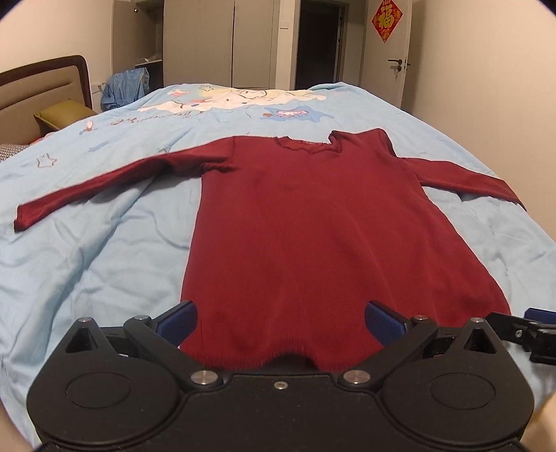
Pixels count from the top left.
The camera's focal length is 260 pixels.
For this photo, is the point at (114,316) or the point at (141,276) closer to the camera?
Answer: the point at (114,316)
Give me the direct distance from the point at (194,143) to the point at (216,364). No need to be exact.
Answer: roughly 554 millimetres
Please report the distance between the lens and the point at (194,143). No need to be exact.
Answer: roughly 585 millimetres
